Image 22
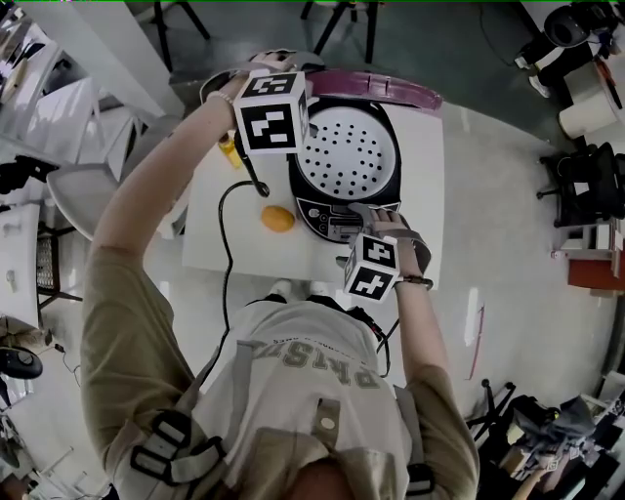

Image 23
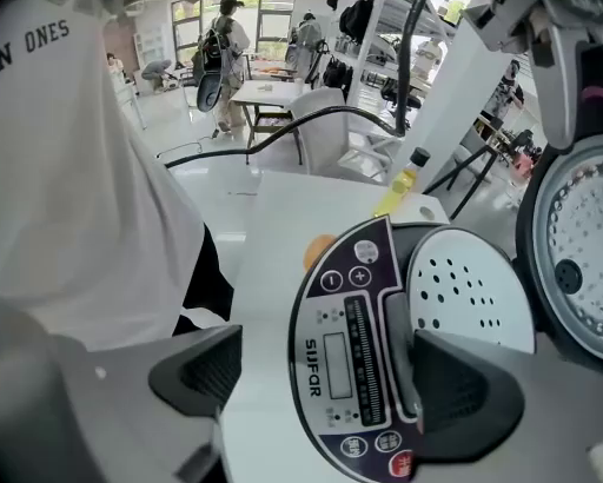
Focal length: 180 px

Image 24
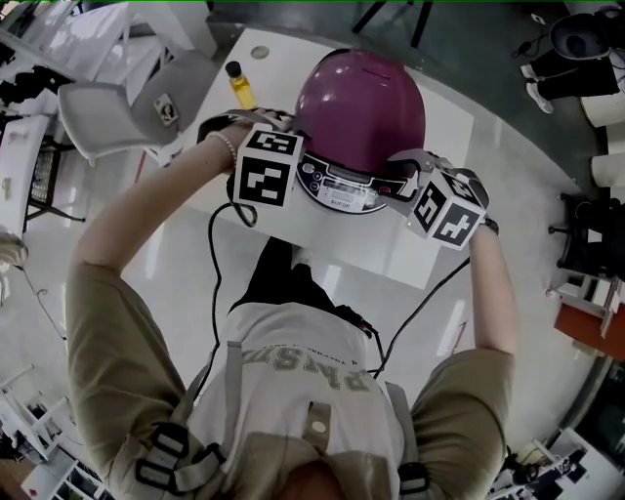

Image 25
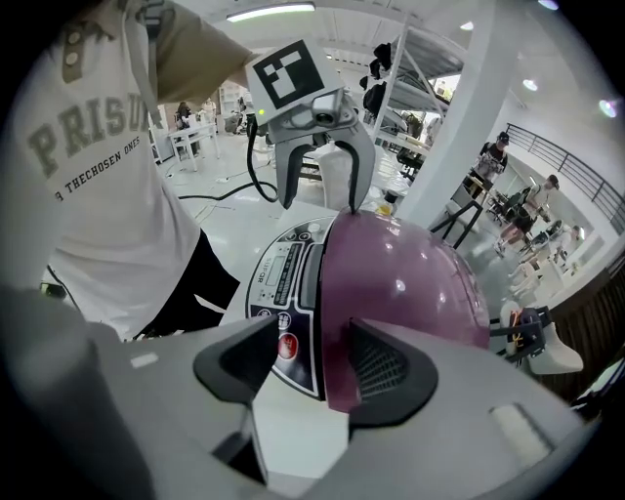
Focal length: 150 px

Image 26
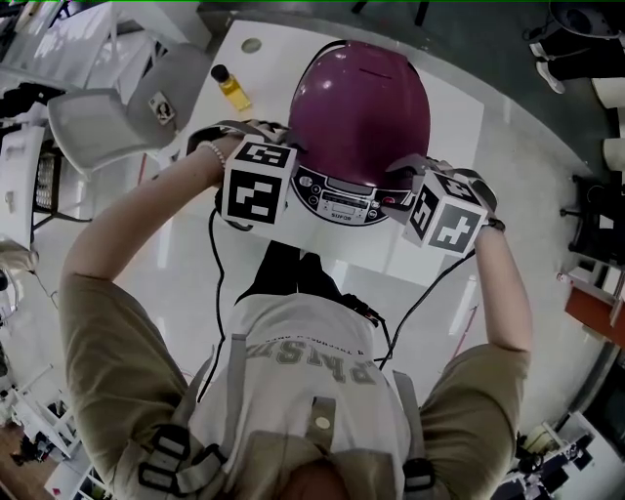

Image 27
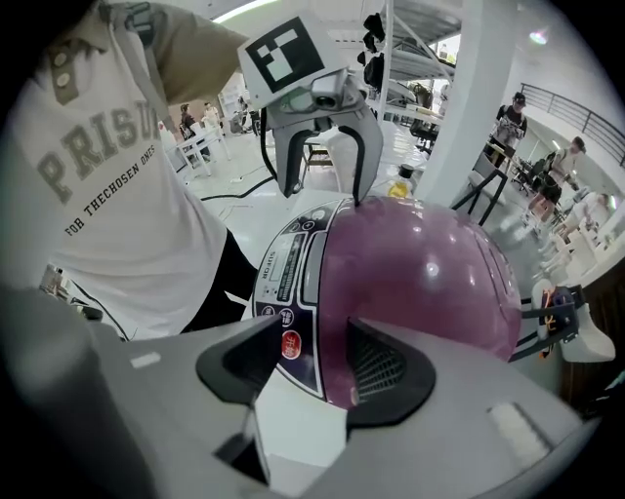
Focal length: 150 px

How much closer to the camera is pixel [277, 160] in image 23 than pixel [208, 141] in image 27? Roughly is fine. 29 cm
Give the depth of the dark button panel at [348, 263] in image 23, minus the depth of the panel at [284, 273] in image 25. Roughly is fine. -3 cm
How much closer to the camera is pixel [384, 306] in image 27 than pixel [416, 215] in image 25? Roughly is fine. 95 cm
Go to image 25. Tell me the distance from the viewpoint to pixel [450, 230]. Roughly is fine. 132 cm
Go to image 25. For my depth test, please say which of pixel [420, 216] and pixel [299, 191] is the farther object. Pixel [299, 191]
